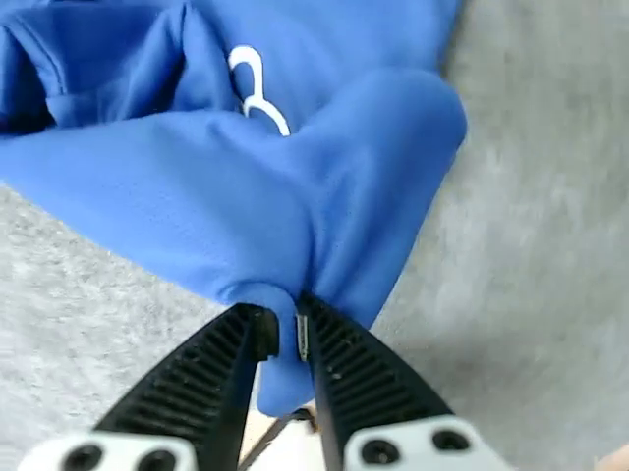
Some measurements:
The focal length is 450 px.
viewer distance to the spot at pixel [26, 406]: 25.2 cm
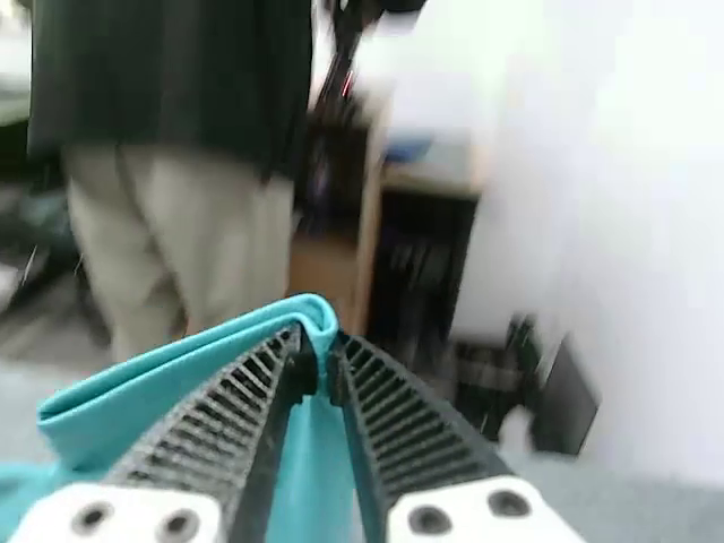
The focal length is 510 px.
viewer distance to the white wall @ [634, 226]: 97.8 cm
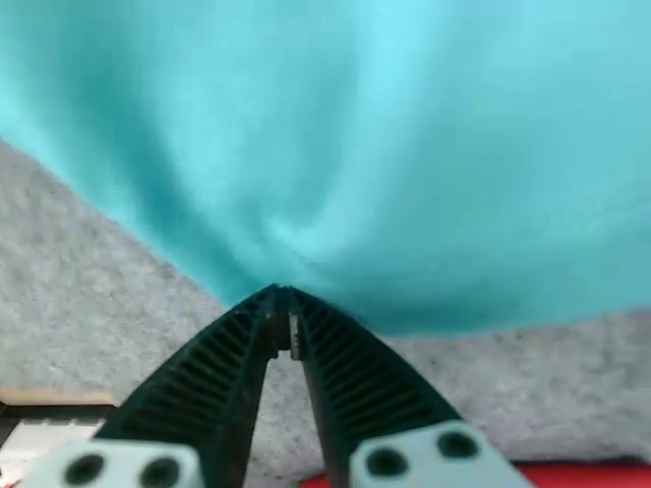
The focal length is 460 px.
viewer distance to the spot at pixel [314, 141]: 10.5 cm
